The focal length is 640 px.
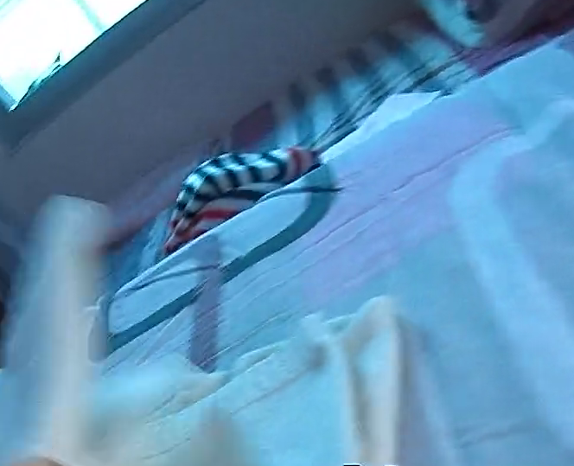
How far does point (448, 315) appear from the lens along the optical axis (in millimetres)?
291

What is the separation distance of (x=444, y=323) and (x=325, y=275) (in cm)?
11.2

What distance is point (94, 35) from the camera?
7.180 feet

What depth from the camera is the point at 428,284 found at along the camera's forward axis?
1.044 ft

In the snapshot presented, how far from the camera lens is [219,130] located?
6.771ft

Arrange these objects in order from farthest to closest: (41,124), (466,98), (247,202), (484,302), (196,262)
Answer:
(41,124) → (247,202) → (196,262) → (466,98) → (484,302)

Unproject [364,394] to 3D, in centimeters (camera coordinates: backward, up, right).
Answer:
(-27.3, -7.0, 3.3)

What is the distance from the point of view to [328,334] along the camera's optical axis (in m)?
0.324

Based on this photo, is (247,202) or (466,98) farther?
(247,202)

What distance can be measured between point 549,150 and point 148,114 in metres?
1.827

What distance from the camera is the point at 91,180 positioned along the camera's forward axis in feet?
6.936

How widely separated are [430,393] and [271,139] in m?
1.456

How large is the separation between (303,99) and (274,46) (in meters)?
0.293

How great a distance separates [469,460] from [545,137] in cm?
22.0

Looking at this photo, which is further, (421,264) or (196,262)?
(196,262)

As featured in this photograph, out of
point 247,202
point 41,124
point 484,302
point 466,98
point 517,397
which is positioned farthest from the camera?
point 41,124

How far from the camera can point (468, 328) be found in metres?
0.275

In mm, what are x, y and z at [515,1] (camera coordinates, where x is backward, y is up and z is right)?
(-1225, 495, 455)

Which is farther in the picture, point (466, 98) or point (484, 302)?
point (466, 98)

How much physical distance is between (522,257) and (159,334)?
0.278m

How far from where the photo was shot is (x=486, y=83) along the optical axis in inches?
18.65

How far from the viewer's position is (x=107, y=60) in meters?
1.994

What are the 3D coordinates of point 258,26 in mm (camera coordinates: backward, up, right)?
(-1944, 644, -101)
